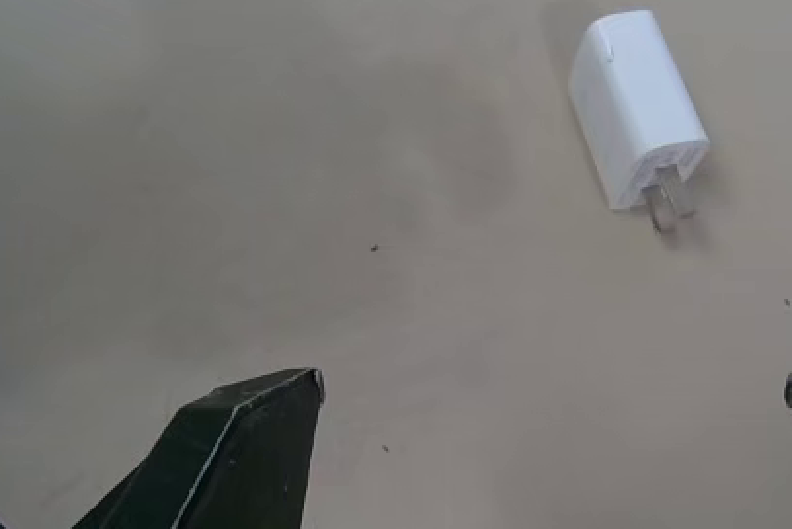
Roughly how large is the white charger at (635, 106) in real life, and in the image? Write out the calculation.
Actual size ~ 6.5 cm
Edges: (604, 19), (676, 221)
Apparent size = sqrt((676 - 604)**2 + (221 - 19)**2) = 214 px
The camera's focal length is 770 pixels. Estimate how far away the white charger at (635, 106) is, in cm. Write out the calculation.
Distance = focal length * actual size / apparent size = 770 * 6.5 / 214 = 23.4 cm
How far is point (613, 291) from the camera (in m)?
0.234
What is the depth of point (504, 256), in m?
0.233
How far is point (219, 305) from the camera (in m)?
0.213
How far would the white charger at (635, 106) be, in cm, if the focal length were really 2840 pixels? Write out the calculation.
Distance = focal length * actual size / apparent size = 2840 * 6.5 / 214 = 86.3 cm
